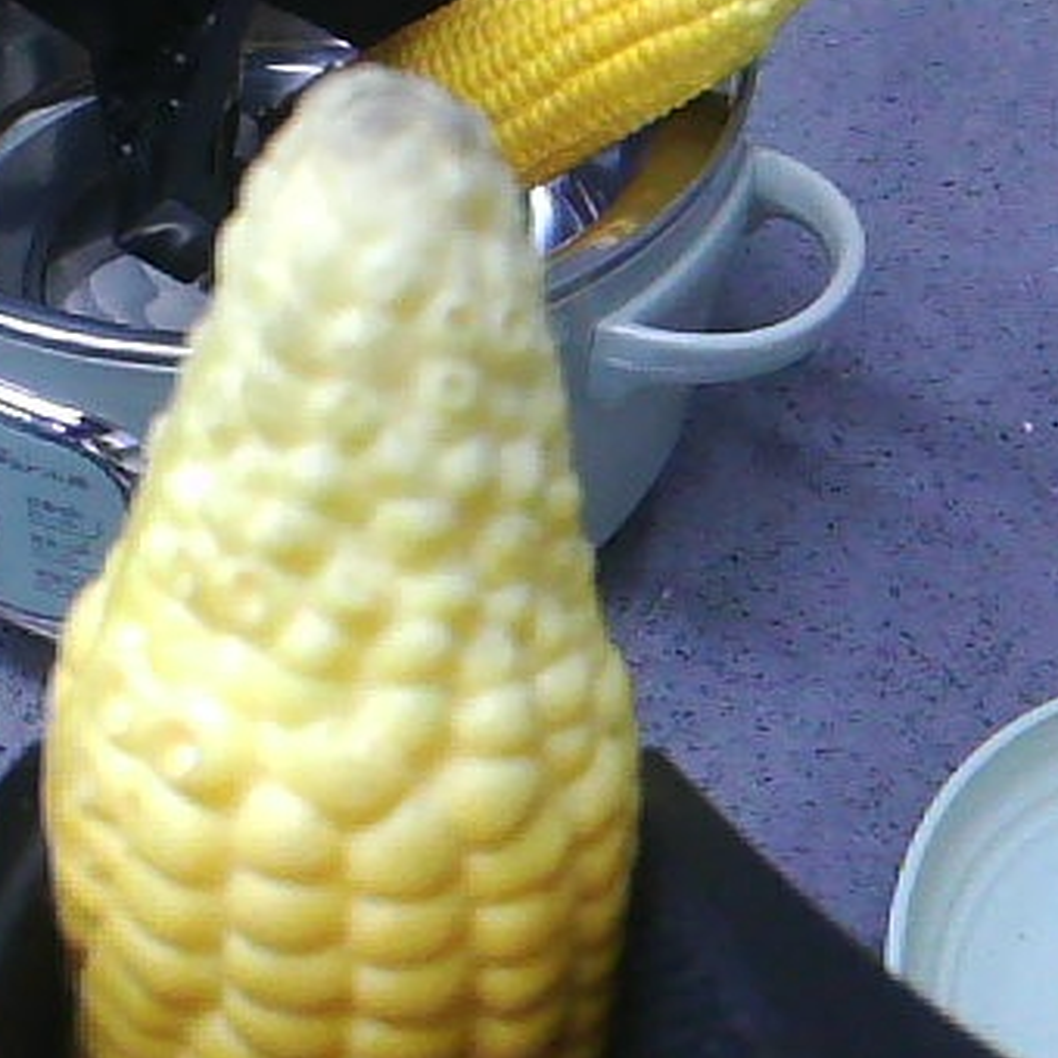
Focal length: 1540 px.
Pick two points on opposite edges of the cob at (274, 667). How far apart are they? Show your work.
True span ≈ 3.6 cm
Opposite edges: (57, 667), (623, 667)
Apparent span = 623 - 57 = 566 px
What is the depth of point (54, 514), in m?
0.321
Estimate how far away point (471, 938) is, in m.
0.090
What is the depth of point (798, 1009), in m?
0.081
